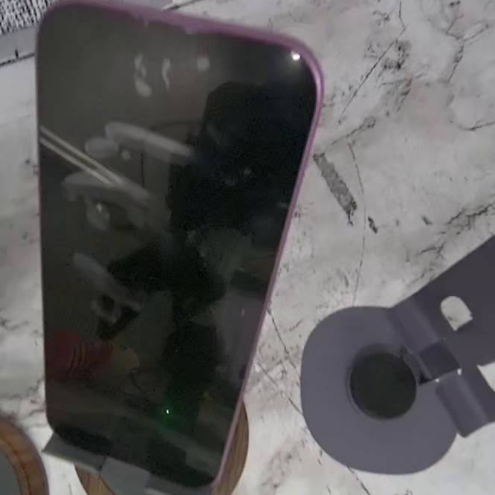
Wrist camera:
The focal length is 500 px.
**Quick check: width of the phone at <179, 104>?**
~6.9 cm

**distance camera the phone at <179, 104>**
~11.9 cm

